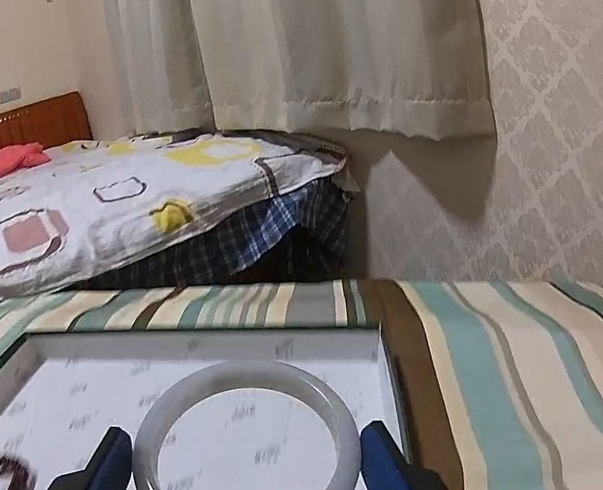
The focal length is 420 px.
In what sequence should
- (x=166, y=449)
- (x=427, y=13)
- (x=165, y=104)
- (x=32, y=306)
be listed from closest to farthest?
(x=166, y=449) → (x=32, y=306) → (x=427, y=13) → (x=165, y=104)

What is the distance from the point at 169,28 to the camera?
3.830 feet

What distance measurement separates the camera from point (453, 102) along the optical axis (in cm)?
68.6

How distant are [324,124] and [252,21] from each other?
32.5 centimetres

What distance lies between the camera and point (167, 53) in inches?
47.17

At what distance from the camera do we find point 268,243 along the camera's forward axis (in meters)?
0.85

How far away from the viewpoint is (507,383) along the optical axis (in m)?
0.28

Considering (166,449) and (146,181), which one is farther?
(146,181)

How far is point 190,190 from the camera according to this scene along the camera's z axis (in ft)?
2.69

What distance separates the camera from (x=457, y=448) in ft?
0.74

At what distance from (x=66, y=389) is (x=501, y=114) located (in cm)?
80.5

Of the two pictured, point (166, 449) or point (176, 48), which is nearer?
point (166, 449)

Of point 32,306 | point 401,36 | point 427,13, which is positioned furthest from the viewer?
point 401,36

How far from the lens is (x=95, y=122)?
237.5 centimetres

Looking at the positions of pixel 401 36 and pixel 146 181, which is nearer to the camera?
pixel 401 36

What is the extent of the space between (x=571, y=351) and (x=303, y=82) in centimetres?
77.5

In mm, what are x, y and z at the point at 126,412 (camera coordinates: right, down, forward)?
(-130, 122, 270)

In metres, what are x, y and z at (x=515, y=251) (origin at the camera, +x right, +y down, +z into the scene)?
(0.435, -0.007, 0.762)

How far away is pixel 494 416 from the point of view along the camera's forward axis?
0.817 feet

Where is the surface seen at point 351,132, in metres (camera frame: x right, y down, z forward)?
(0.125, -0.277, 0.978)

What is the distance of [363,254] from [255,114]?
468 millimetres

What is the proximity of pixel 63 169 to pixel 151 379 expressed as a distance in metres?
1.28

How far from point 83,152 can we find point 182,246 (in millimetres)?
1368
